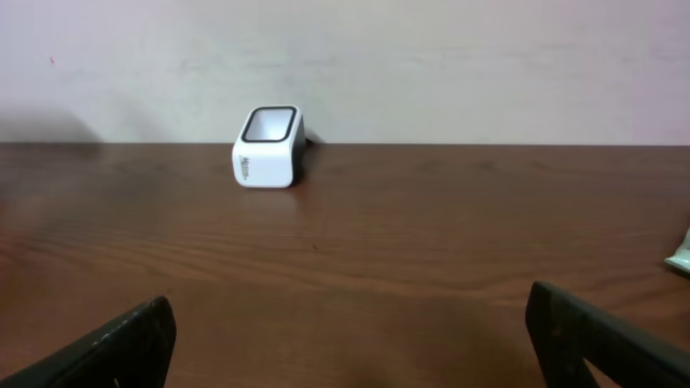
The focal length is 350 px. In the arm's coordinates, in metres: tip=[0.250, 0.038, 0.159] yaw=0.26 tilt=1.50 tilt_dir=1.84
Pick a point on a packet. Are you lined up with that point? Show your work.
Packet: at (681, 257)
Going straight down, the gripper lands: below the image
Offset right in the image ~ 0.296 m
Offset up in the image ~ 0.184 m
Image right, in the arm's axes = (cos(yaw), sin(yaw)) = (cos(0.26), sin(0.26)) = (0.966, 0.257)
Image up, in the arm's axes = (-sin(yaw), cos(yaw)) = (-0.257, 0.966)
Move = offset right * image right + offset up * image up = 0.296 * (0.966, 0.257) + 0.184 * (-0.257, 0.966) = (0.239, 0.254) m
New position = tip + move = (0.250, 0.038) + (0.239, 0.254) = (0.489, 0.292) m
Distance to move = sqrt(0.239**2 + 0.254**2) = 0.349 m
Lined up (within 0.02 m)? 0.349 >= 0.02, so no
